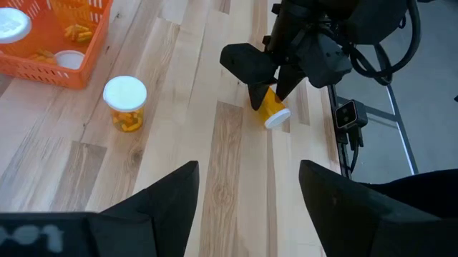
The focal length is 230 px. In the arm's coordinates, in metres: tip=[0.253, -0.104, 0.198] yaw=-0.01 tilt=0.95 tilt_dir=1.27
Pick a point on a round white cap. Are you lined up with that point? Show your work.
Round white cap: at (124, 91)
Going straight down, the gripper lands at: (176, 229)
Error right in the image ~ -0.085 m
Error up in the image ~ 0.130 m
Image right, in the arm's axes = (cos(yaw), sin(yaw)) = (cos(-0.01), sin(-0.01)) = (1.000, -0.010)
Image up, in the arm's axes = (-sin(yaw), cos(yaw)) = (0.010, 1.000)
Move = error right * image right + error up * image up = -0.085 * (1.000, -0.010) + 0.130 * (0.010, 1.000) = (-0.084, 0.131) m
Goal = tip + move = (0.253, -0.104) + (-0.084, 0.131) = (0.169, 0.027) m
Distance to move = sqrt((-0.084)**2 + 0.131**2) = 0.156 m
Lined up (within 0.02 m)? 0.156 >= 0.02, so no
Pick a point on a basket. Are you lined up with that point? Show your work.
Basket: at (19, 67)
Going straight down, the gripper lands at: (176, 229)
Error right in the image ~ -0.204 m
Error up in the image ~ 0.156 m
Image right, in the arm's axes = (cos(yaw), sin(yaw)) = (cos(-0.01), sin(-0.01)) = (1.000, -0.010)
Image up, in the arm's axes = (-sin(yaw), cos(yaw)) = (0.010, 1.000)
Move = error right * image right + error up * image up = -0.204 * (1.000, -0.010) + 0.156 * (0.010, 1.000) = (-0.202, 0.158) m
Goal = tip + move = (0.253, -0.104) + (-0.202, 0.158) = (0.051, 0.054) m
Distance to move = sqrt((-0.202)**2 + 0.158**2) = 0.256 m
Lined up (within 0.02 m)? 0.256 >= 0.02, so no
